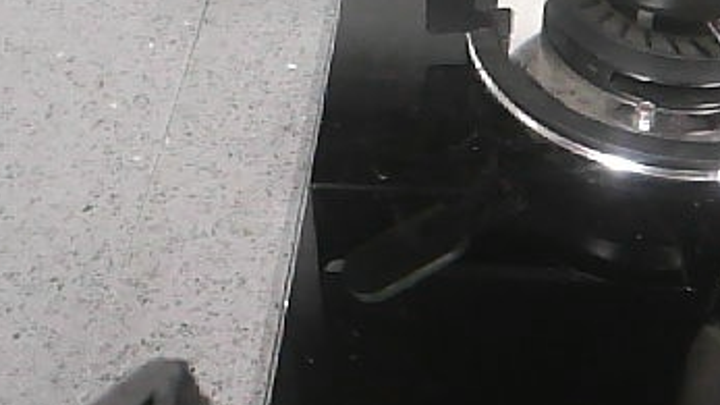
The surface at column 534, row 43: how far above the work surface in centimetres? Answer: Its height is 1.6 cm.
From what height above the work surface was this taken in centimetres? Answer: It's 28.8 cm up.
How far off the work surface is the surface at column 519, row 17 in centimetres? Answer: Its height is 1.8 cm.
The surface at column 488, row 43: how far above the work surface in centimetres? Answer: Its height is 1.8 cm.
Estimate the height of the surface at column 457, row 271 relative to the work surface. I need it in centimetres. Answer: Its height is 0.0 cm.
